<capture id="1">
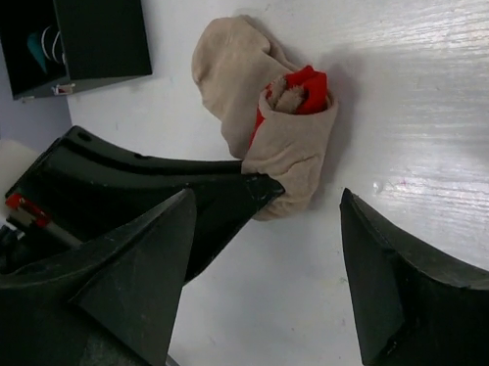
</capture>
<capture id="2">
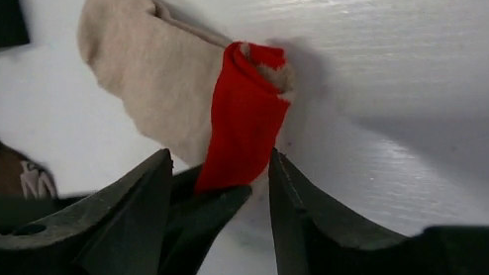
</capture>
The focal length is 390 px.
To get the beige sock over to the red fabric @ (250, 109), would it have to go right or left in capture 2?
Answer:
right
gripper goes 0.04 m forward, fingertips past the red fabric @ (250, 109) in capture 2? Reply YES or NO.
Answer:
YES
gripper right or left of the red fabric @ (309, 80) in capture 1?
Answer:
left
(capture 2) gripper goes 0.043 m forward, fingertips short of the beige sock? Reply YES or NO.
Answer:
YES
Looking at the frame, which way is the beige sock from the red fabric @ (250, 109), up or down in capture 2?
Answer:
up
